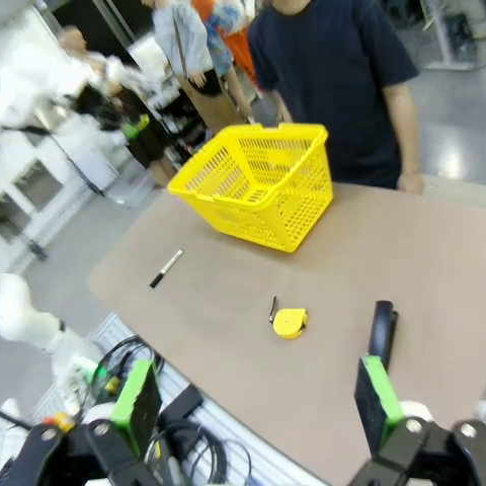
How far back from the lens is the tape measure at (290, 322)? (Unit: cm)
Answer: 67.0 centimetres
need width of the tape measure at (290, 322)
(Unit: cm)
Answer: 6.3 centimetres
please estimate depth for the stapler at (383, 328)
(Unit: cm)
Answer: 54.3 centimetres
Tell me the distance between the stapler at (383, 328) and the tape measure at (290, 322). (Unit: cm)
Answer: 18.6 centimetres
